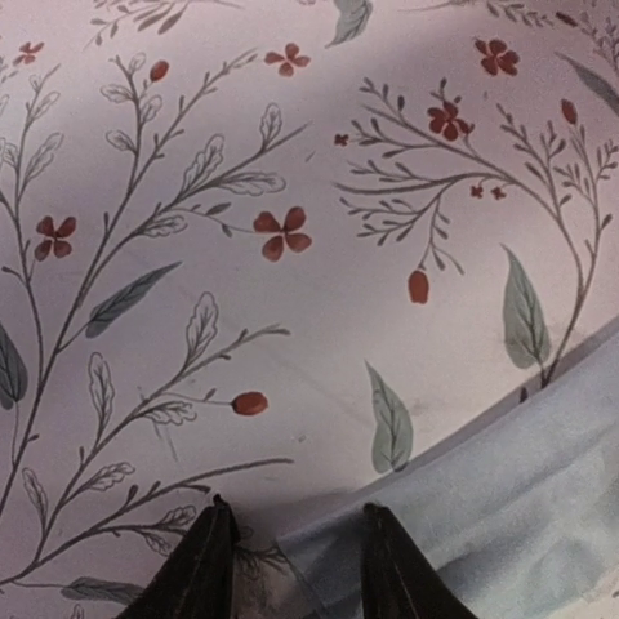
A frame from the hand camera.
horizontal and vertical gripper correction for the light blue cloth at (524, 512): 58 mm to the right, then 1 mm down
